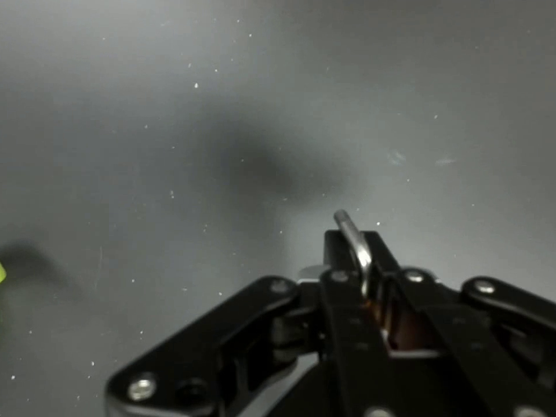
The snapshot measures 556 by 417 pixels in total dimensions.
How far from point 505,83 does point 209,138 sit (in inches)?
6.53

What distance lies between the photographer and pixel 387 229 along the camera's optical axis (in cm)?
24.8

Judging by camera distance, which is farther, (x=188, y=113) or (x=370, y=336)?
(x=188, y=113)

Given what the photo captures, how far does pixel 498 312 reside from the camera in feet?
0.37

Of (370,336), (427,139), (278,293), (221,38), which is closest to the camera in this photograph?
(370,336)

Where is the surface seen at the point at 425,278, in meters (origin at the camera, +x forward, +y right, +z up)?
(0.127, 0.044, -0.021)

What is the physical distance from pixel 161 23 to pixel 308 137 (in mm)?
94

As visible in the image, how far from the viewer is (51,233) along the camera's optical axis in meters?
0.23

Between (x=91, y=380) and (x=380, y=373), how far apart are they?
0.23 m

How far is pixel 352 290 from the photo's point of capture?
0.12 m

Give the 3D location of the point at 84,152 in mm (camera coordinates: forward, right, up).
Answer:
(224, -102, 29)

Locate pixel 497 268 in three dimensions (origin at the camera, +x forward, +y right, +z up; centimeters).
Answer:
(26.0, 13.4, -3.7)

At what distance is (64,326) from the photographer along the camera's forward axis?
244mm

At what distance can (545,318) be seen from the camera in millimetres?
107

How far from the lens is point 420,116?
0.24 m

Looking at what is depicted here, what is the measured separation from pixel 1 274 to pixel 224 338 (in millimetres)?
161

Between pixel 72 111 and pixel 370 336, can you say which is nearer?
pixel 370 336

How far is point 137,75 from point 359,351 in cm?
18.5

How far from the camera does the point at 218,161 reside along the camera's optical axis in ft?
0.76

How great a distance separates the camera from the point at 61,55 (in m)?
0.21

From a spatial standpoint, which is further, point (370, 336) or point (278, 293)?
point (278, 293)

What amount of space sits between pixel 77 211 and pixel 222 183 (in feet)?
0.26

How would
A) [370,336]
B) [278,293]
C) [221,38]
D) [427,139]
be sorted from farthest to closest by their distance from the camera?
[427,139]
[221,38]
[278,293]
[370,336]
